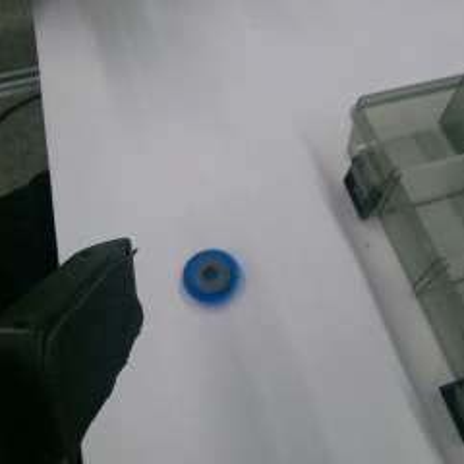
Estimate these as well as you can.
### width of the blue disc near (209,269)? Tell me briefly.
Edge to edge, the blue disc near (209,269) spans 28 mm.

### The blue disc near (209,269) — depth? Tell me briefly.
The blue disc near (209,269) lies at roughly 215 mm from the camera.

